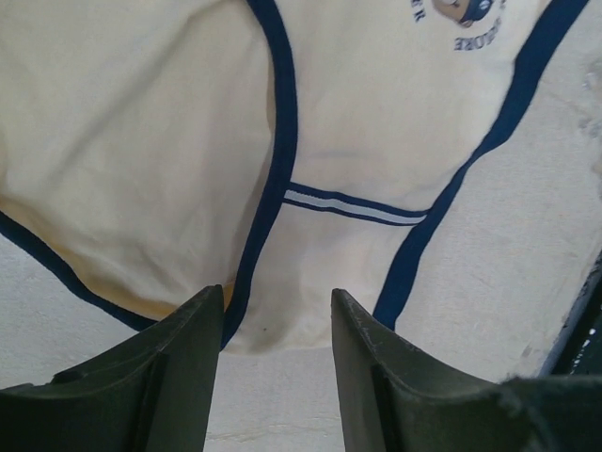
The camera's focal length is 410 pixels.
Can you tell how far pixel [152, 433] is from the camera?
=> 73 millimetres
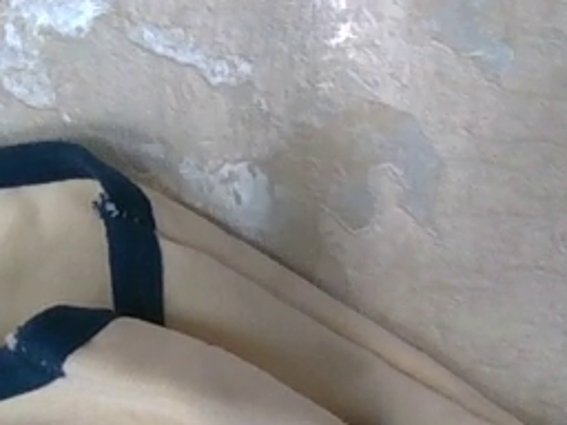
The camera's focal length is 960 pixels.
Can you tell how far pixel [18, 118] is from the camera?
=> 174 millimetres
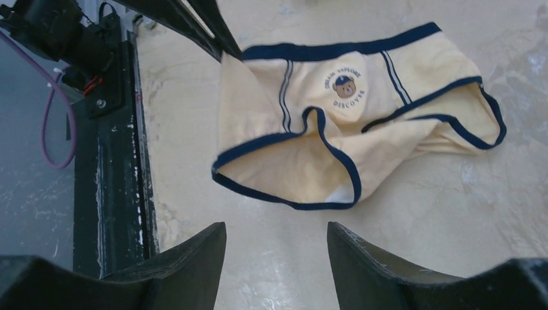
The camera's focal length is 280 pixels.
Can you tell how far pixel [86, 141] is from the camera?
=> 434 millimetres
